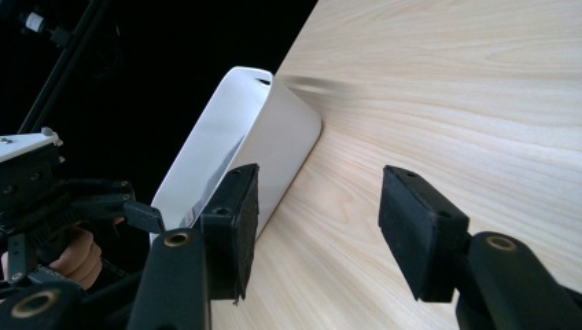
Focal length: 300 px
In the depth comparison of the surface at (291, 21) and the surface at (434, 259), the closer one is the surface at (434, 259).
Looking through the camera, the surface at (177, 246) is about 7cm away.
Between the surface at (464, 28) and the surface at (534, 224), the one more in the foreground is the surface at (534, 224).
In this image, the depth of the surface at (330, 46) is roughly 47cm.
From where the picture was taken, the surface at (393, 17) is about 38cm away.
The distance from the surface at (464, 28) to the surface at (330, 46) is 22cm.
